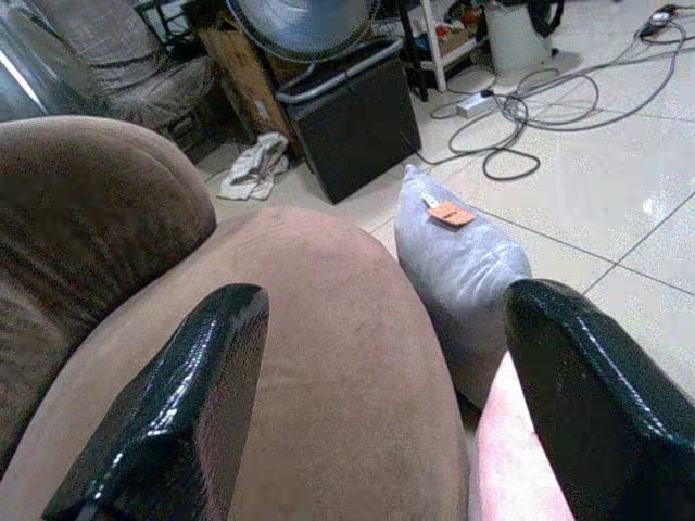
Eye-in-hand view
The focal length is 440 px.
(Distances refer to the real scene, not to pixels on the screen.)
**what is distance between the spot at (43,443) and the spot at (478,302)**
Around 51.9 centimetres

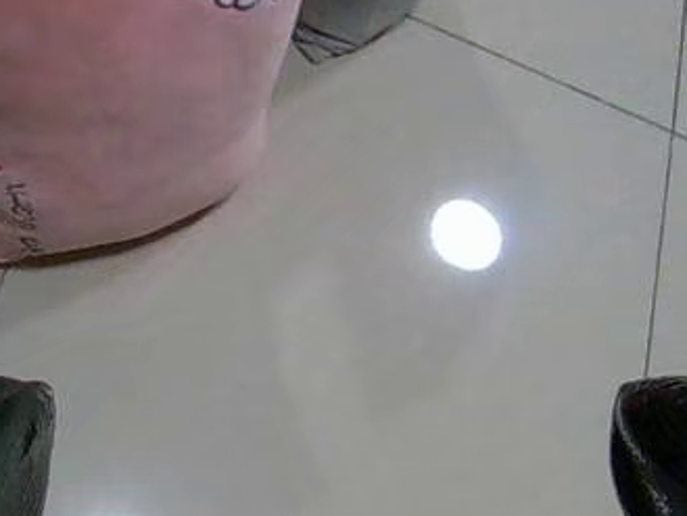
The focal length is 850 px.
**what is distance between the spot at (163,316) and the spot at (95,425)**
Around 10.0 centimetres

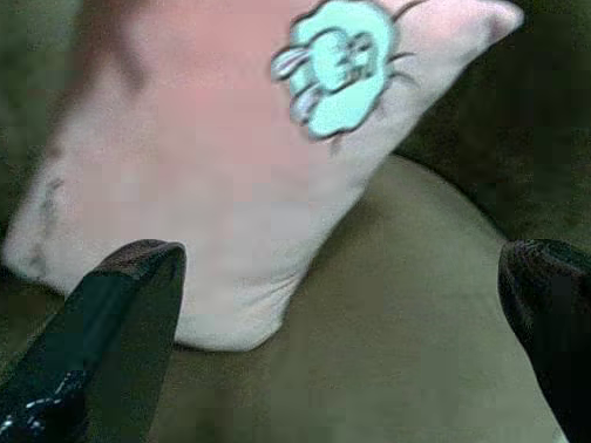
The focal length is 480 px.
**what is distance between the spot at (191,380) and the spot at (86,440)**
Around 41.5 centimetres

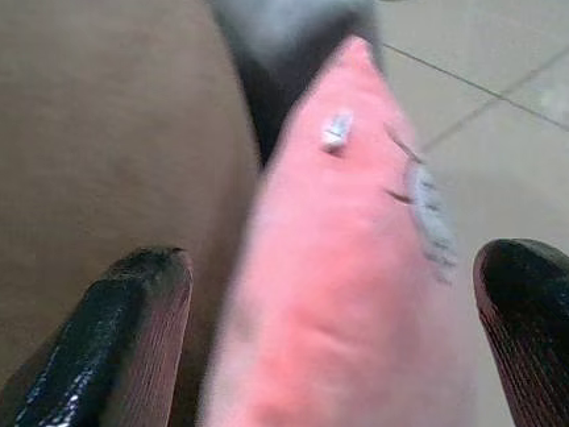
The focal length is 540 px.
**what is distance between the spot at (15,132) and the spot at (379,384)**
Around 23.4 centimetres

